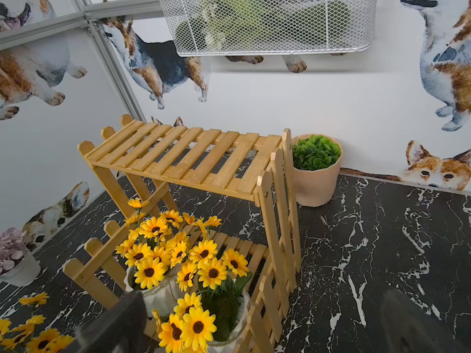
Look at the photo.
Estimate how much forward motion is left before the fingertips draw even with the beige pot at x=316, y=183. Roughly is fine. 39 centimetres
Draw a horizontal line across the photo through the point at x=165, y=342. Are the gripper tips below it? No
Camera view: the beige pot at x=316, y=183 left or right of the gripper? Right
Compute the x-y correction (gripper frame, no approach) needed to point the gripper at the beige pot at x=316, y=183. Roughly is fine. Right by 11 centimetres; down by 18 centimetres
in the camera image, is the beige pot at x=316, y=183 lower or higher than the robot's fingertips Higher
